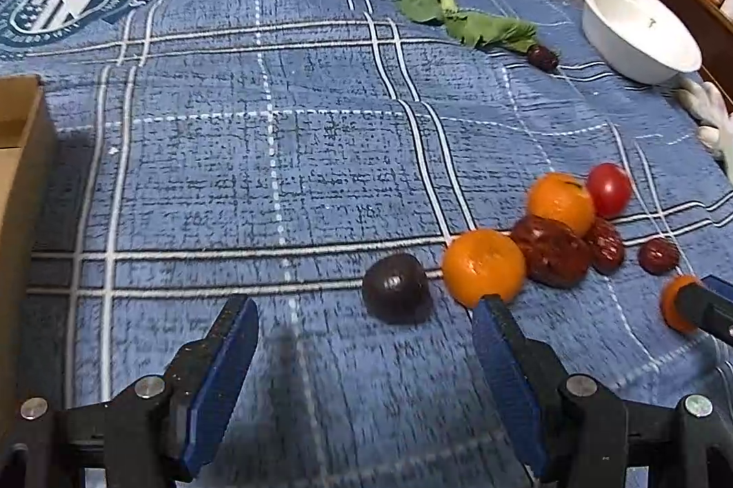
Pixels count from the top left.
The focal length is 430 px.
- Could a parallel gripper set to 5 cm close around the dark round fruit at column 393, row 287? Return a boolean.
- true
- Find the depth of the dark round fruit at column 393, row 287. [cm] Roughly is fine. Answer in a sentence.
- Relative to the camera, the dark round fruit at column 393, row 287 sits at a depth of 14 cm.
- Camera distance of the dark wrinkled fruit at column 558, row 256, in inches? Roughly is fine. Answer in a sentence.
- The dark wrinkled fruit at column 558, row 256 is at a depth of 7 in.
